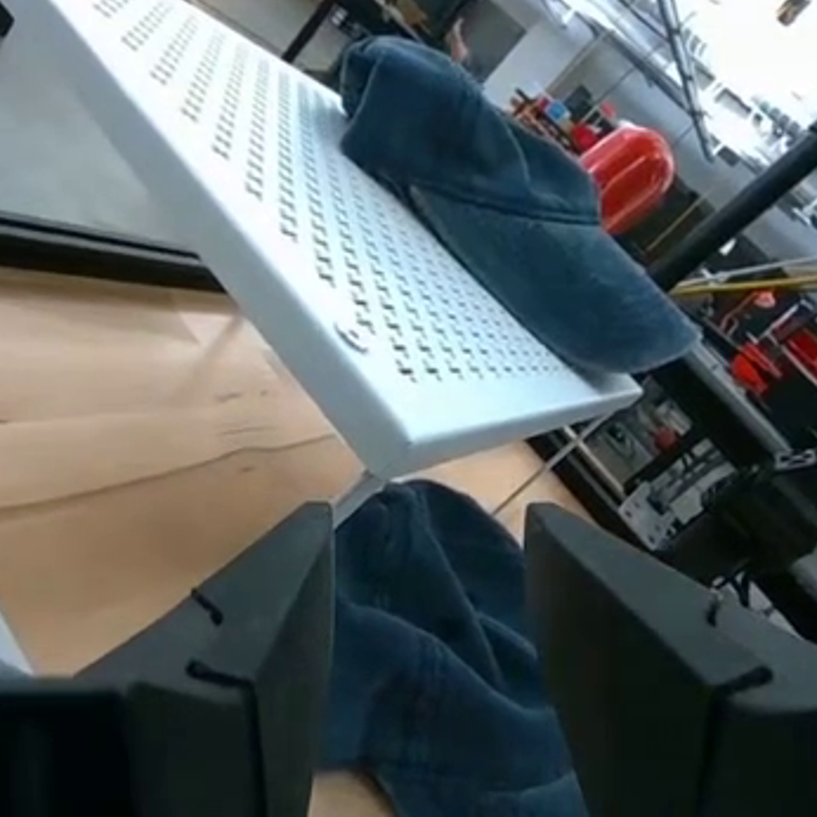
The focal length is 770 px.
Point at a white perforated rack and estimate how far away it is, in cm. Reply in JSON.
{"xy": [237, 159], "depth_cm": 21.0}
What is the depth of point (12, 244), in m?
0.36
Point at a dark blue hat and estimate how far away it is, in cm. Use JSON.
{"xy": [501, 180], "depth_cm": 32.1}
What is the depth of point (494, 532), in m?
0.41
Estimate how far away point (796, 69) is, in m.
3.73
